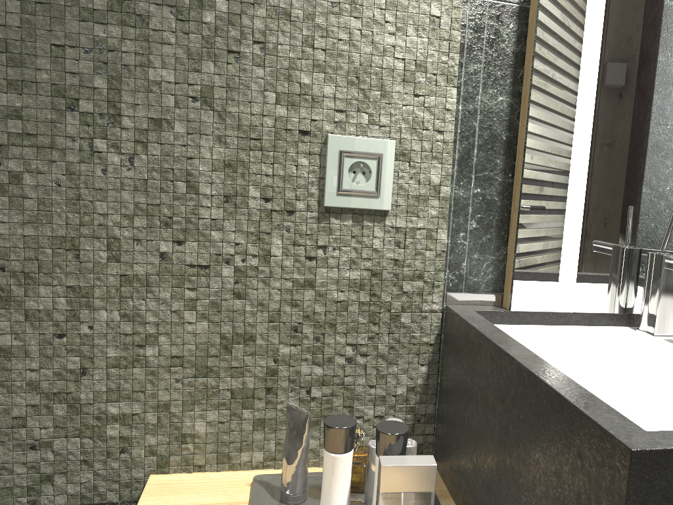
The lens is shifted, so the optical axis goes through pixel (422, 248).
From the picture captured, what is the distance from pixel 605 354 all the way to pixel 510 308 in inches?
7.5

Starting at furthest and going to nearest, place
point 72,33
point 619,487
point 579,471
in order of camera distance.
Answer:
point 72,33 → point 579,471 → point 619,487

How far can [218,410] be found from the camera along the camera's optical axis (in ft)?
3.42

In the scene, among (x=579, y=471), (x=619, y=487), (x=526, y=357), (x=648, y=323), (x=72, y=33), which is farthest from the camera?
(x=648, y=323)

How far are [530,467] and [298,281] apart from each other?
529mm

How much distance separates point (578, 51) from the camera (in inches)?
42.3

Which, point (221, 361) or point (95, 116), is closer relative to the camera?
point (95, 116)

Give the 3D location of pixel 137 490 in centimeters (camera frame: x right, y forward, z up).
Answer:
(-51, 102, -43)

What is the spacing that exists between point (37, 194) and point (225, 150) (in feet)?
0.99

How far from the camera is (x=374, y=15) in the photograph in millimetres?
1021

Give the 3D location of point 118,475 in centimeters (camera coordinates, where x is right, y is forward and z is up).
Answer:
(-54, 101, -40)

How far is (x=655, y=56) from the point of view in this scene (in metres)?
1.11

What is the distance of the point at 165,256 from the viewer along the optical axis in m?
0.99

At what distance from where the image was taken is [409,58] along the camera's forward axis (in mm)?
1046

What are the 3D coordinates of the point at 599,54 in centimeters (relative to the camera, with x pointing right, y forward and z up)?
(34, 109, 37)

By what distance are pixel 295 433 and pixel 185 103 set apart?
0.58 metres

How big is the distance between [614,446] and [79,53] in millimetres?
964

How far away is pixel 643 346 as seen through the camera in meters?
1.04

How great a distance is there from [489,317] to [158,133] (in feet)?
2.20

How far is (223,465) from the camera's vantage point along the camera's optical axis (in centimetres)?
105

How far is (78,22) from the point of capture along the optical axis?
92 centimetres

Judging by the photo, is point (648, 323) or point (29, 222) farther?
point (648, 323)

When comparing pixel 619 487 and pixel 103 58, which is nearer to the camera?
pixel 619 487
